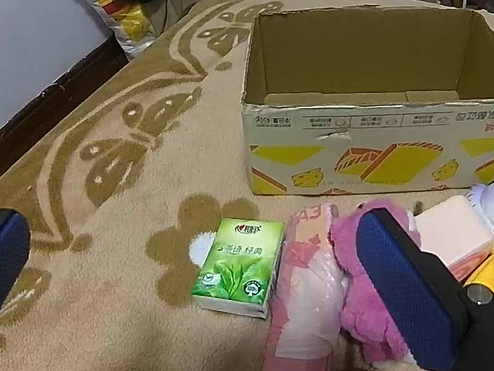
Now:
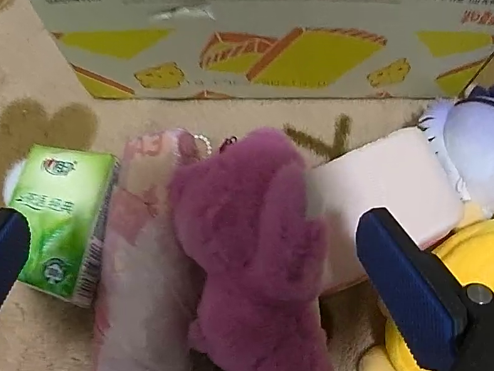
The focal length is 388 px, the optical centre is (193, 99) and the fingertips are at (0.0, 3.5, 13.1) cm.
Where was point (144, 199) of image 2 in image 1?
[310, 242]
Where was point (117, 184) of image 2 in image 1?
[286, 240]
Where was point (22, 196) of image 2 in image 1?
[221, 248]
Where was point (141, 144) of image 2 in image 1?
[304, 214]
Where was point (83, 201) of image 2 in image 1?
[268, 248]
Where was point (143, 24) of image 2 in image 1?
[309, 143]
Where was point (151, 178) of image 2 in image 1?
[315, 230]
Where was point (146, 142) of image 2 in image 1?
[308, 212]
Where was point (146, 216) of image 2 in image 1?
[313, 251]
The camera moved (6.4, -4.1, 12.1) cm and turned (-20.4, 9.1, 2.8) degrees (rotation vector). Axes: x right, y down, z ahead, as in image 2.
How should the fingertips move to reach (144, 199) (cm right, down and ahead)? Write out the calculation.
Same point in image 1: (310, 242)
Lens distortion: too large to triangulate
Depth ≈ 16.1 cm
Right of the camera ≈ -2.1 cm
Down from the camera ≈ 4.3 cm
From the fingertips = (right, down, depth) − fingertips = (-2.1, 4.3, 16.1) − (0.0, 3.5, 13.1) = (-2.1, 0.8, 3.0) cm
Between the fingers? no
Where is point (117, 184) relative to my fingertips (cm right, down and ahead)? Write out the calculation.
Same point in image 1: (286, 240)
Lens distortion: too large to triangulate
Depth ≈ 17.7 cm
Right of the camera ≈ -3.6 cm
Down from the camera ≈ 4.0 cm
From the fingertips = (right, down, depth) − fingertips = (-3.6, 4.0, 17.7) − (0.0, 3.5, 13.1) = (-3.6, 0.5, 4.6) cm
Between the fingers? no
